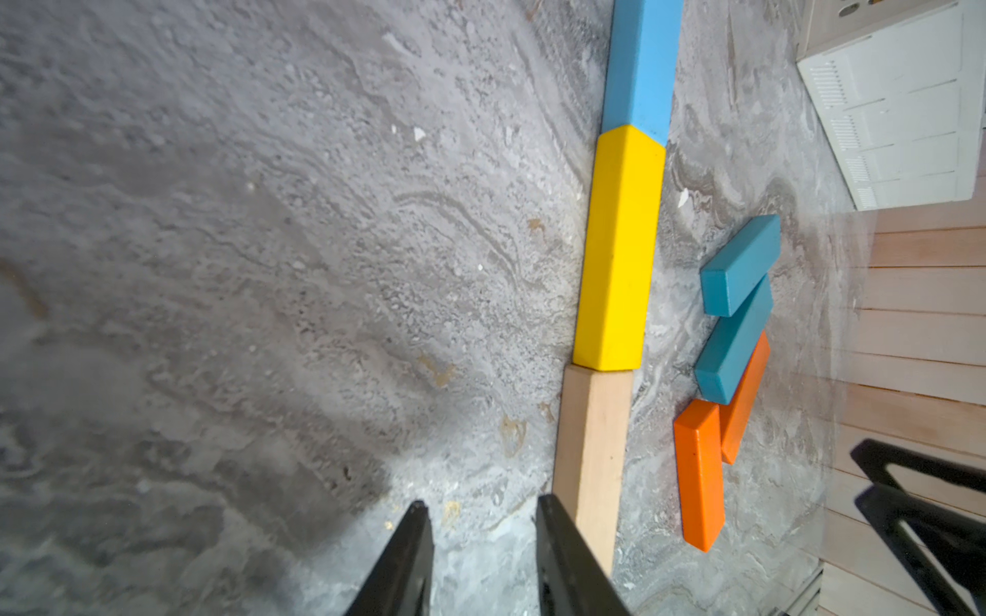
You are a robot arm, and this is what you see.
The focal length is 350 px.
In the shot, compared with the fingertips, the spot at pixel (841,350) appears higher.
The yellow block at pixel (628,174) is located 12 centimeters from the end effector's fingertips.
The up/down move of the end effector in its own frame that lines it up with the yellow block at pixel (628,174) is 7 centimeters up.
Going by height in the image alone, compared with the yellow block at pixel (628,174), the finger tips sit lower.
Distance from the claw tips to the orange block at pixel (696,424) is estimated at 16 centimeters.
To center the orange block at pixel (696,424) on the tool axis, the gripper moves 12 centimeters right and 5 centimeters down.
